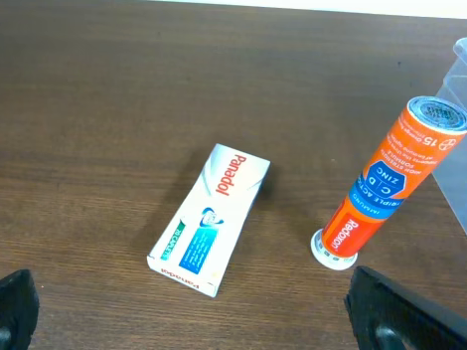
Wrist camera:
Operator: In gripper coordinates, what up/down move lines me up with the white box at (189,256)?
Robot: down 7.3 centimetres
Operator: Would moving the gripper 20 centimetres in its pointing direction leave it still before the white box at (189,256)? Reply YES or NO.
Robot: NO
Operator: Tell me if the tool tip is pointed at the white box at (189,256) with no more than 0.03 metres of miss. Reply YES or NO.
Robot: NO
